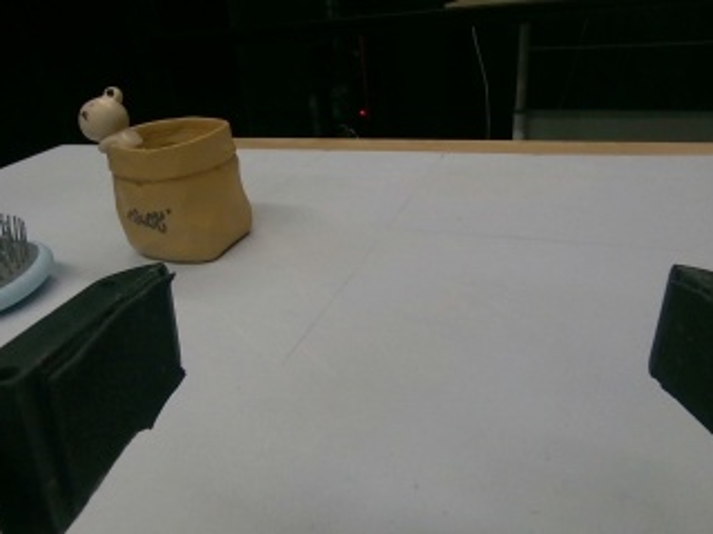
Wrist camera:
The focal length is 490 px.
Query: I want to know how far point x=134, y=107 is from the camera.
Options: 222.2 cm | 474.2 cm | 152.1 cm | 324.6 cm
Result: 152.1 cm
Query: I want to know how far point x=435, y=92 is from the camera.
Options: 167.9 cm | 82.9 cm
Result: 167.9 cm
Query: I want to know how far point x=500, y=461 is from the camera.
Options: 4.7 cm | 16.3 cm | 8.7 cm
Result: 16.3 cm
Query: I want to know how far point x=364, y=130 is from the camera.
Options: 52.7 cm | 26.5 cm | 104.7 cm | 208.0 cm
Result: 208.0 cm
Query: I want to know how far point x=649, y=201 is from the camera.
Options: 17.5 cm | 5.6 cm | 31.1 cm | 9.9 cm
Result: 31.1 cm
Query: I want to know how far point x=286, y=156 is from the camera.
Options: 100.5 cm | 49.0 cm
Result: 49.0 cm
